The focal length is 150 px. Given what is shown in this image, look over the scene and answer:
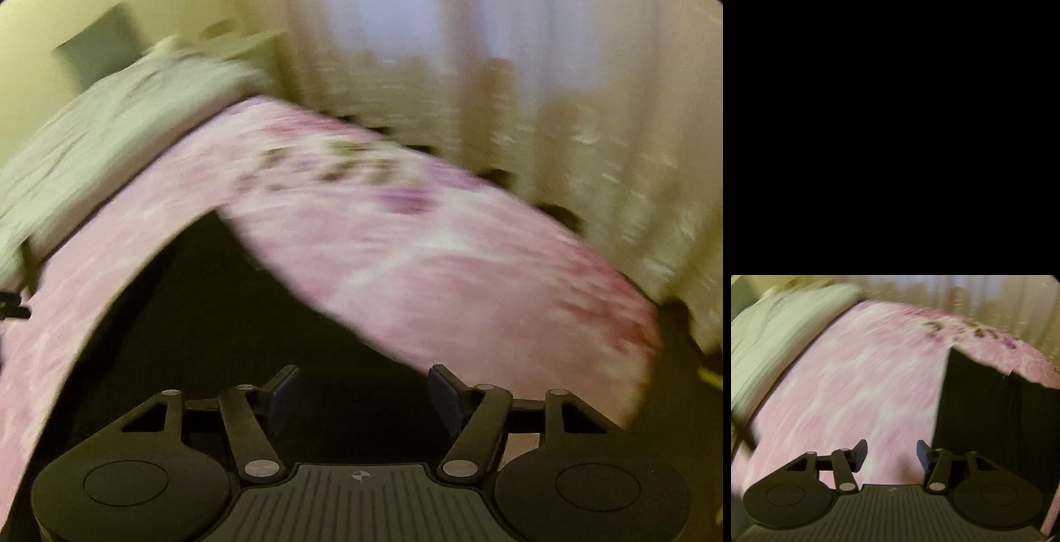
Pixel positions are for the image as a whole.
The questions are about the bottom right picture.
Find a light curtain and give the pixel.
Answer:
(977,295)

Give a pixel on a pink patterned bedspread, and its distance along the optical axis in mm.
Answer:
(846,390), 307 mm

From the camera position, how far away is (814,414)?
0.30m

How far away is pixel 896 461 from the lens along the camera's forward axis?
23.9 centimetres

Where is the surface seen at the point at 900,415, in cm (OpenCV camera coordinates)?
(1.1, 0.8, 26.7)

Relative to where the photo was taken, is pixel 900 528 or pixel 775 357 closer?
pixel 900 528

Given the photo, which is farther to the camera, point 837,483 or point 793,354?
point 793,354

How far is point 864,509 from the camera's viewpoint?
49 millimetres

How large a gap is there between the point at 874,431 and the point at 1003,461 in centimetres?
22.6

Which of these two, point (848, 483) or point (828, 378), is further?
point (828, 378)

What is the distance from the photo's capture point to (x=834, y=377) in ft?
1.08

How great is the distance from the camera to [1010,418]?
0.22 m

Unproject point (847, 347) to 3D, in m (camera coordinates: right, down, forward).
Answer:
(-0.121, -0.162, 0.361)

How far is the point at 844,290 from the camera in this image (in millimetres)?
408

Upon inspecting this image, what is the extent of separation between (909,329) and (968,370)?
0.18m

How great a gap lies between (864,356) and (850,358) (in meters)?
0.03

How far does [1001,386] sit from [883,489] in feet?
0.99

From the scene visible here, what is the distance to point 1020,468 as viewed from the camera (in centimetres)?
18.0

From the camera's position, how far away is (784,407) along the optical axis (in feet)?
1.04
